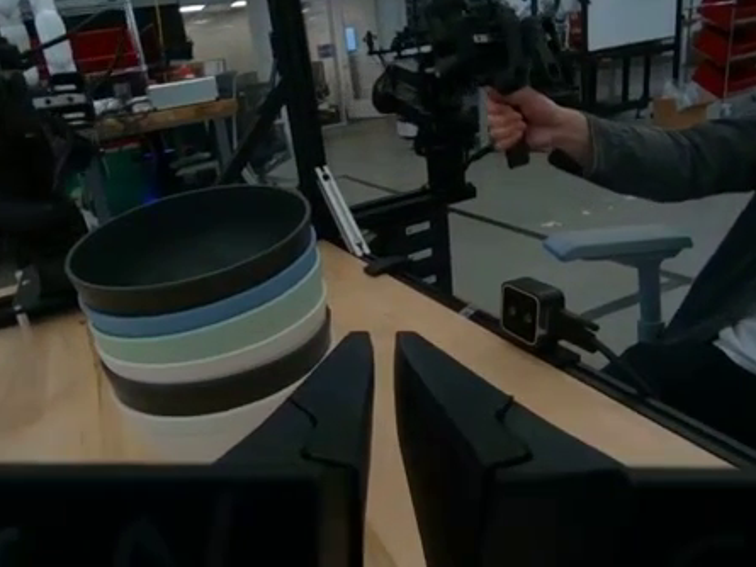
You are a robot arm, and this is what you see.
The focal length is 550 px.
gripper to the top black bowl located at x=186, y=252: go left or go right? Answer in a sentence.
From the hand's current position, the top black bowl is to the left.
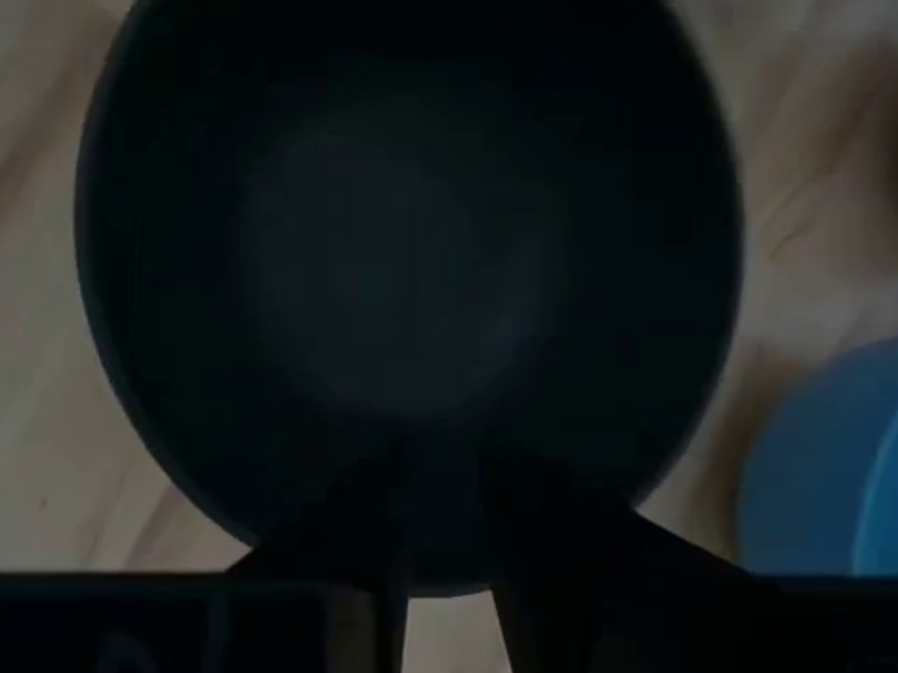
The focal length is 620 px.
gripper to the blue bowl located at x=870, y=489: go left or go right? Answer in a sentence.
From the hand's current position, the blue bowl located at x=870, y=489 is to the right.
